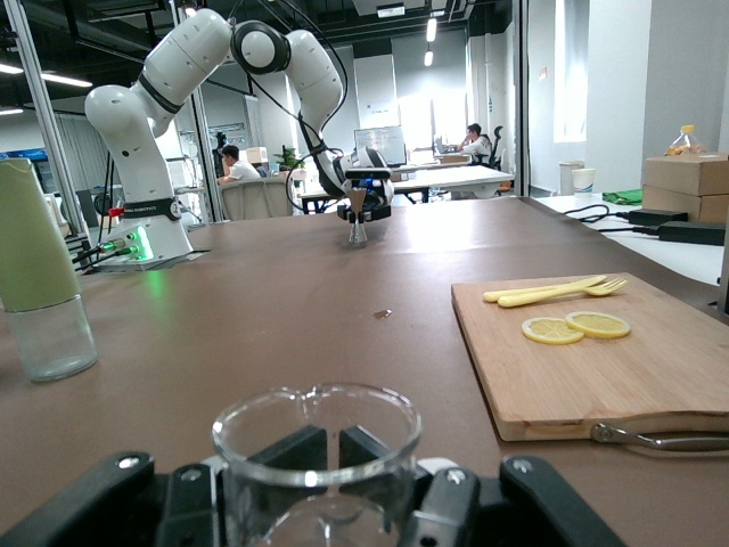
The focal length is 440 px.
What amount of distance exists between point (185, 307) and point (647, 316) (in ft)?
2.057

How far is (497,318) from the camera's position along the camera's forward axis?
0.479 meters

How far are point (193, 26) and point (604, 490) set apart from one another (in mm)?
1066

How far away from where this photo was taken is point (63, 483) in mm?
311

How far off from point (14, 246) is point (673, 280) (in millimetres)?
782

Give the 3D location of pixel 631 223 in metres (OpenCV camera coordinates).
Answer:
(0.600, -0.117, 0.994)

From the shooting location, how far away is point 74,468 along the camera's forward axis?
326 mm

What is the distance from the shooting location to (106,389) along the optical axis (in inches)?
17.55

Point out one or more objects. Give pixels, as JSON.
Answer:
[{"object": "clear glass cup", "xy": [316, 450]}]

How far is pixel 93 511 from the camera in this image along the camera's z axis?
8.8cm

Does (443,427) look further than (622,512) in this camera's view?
Yes

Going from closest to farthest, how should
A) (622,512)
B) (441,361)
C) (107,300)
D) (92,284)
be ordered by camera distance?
(622,512) < (441,361) < (107,300) < (92,284)

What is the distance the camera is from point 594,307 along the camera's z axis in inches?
19.03

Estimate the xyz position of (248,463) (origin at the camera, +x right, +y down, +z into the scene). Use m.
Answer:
(-0.028, 0.044, 0.104)

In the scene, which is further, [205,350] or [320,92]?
[320,92]

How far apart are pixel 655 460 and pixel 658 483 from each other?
0.021 metres

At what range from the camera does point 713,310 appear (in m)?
0.475

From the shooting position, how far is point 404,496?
0.108 meters
